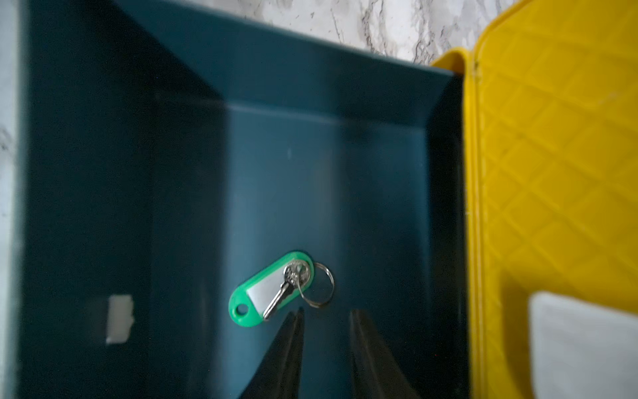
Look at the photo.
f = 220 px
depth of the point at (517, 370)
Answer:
~6.5 centimetres.
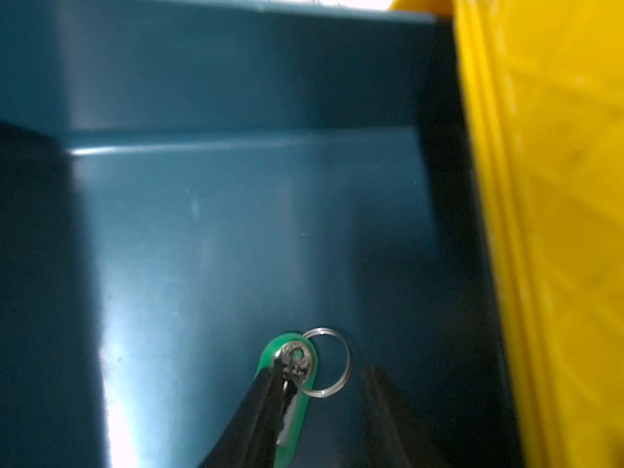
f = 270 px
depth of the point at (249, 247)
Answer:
~10.0 centimetres.
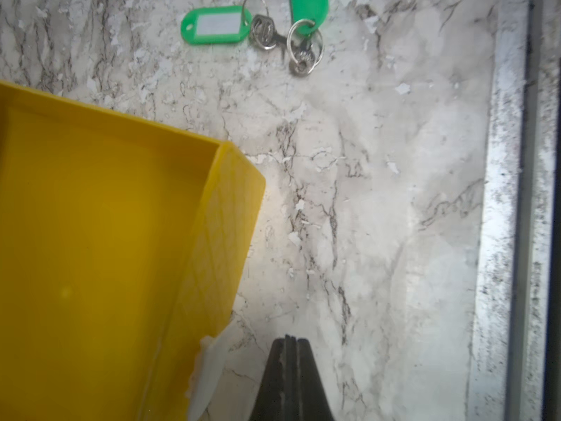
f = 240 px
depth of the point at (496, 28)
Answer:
~12.7 centimetres.
